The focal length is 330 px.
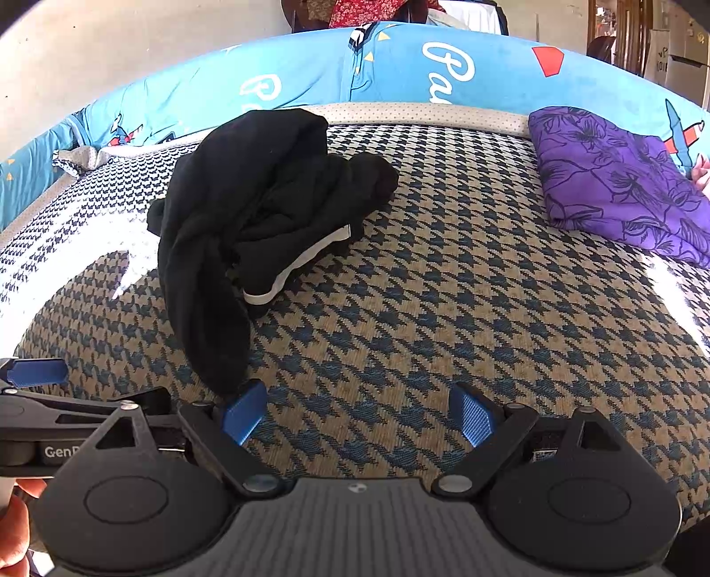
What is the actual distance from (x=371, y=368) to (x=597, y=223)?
240mm

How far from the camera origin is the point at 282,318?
0.215 meters

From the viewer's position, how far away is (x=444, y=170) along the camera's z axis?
1.101 ft

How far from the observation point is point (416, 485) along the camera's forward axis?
0.057 meters

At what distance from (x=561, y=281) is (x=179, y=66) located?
74.5 cm

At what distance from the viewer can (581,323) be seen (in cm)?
18.8

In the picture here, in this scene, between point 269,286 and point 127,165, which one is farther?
point 127,165

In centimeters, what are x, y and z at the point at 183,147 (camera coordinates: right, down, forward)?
(-33.0, -30.8, 51.5)

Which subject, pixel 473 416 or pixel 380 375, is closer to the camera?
pixel 473 416

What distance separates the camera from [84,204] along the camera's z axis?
1.367ft

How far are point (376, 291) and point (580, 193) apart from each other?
214mm

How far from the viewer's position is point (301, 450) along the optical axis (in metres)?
0.154

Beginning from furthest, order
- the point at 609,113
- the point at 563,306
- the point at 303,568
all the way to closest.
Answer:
1. the point at 609,113
2. the point at 563,306
3. the point at 303,568

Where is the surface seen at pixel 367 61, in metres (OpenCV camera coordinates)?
(0.017, -0.394, 0.422)

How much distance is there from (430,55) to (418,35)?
0.042 metres

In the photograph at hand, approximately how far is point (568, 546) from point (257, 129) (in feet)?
0.902

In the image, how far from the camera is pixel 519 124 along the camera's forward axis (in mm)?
401

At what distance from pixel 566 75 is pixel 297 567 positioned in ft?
2.060

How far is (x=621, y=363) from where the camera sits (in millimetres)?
160

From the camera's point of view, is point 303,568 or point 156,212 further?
point 156,212

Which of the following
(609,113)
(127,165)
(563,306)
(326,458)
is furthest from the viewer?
(127,165)

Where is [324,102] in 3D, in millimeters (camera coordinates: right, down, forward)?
(-53, -340, 469)

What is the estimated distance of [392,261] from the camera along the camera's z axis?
24.8 cm
